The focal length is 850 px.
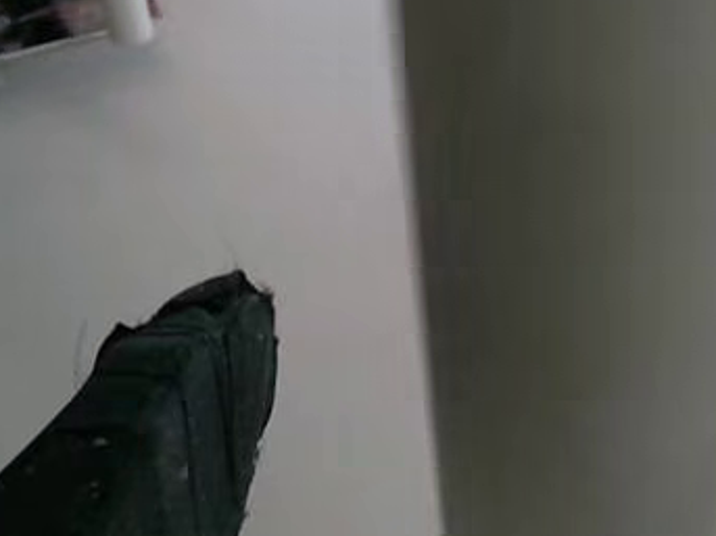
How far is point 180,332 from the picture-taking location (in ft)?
0.290

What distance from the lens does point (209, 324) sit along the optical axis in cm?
9.1

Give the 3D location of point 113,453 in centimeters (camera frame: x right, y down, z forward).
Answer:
(-1.9, 1.5, 7.0)

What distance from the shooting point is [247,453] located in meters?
0.097

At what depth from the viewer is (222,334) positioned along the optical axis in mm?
90

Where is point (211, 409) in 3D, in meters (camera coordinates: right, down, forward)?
(-0.014, 0.014, 0.086)

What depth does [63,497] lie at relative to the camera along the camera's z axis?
0.219ft

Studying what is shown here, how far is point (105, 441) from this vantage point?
0.072 meters

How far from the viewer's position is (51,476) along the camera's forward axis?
0.069 m

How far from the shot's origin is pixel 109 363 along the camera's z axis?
0.083 m
